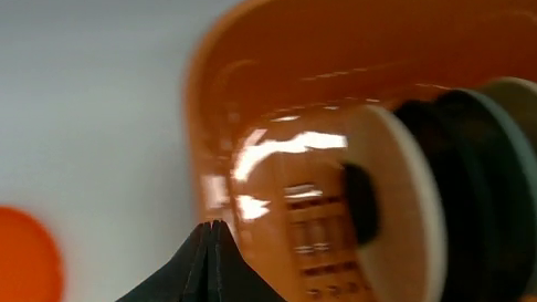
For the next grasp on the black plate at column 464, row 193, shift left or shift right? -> right
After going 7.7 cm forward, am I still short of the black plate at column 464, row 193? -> no
